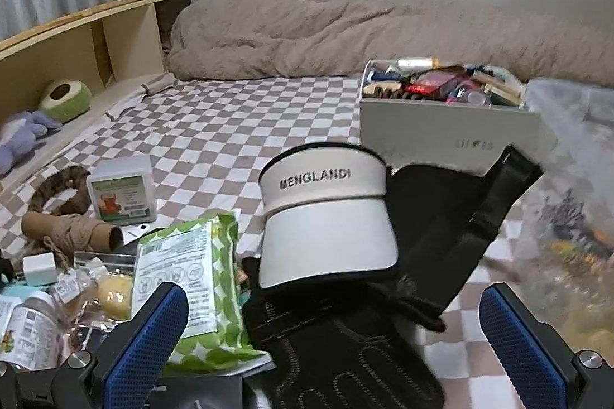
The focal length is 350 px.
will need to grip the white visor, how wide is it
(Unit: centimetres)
Approximately 13.3 centimeters.
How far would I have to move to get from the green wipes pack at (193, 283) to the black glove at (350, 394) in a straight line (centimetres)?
Approximately 16.2 centimeters.
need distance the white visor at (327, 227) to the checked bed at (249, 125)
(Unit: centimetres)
Approximately 43.9 centimeters.
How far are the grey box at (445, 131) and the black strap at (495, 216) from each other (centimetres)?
Approximately 26.5 centimeters.
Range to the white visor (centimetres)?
Approximately 33.6 centimeters.
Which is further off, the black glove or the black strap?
The black strap.
